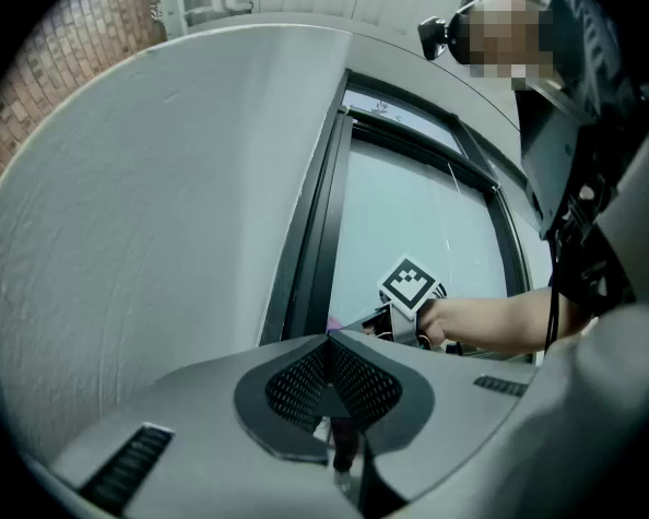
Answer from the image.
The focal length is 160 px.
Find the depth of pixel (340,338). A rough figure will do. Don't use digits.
four inches

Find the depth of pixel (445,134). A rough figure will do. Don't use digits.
thirty-three inches

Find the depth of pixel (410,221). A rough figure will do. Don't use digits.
eighteen inches

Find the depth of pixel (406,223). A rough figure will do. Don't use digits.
eighteen inches

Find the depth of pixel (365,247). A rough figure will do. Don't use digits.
sixteen inches

